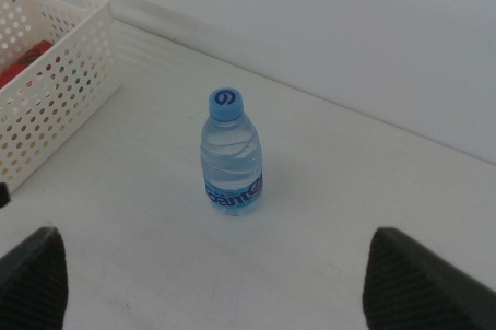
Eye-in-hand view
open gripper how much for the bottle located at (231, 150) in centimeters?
5.8
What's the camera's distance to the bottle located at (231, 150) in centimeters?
47.1
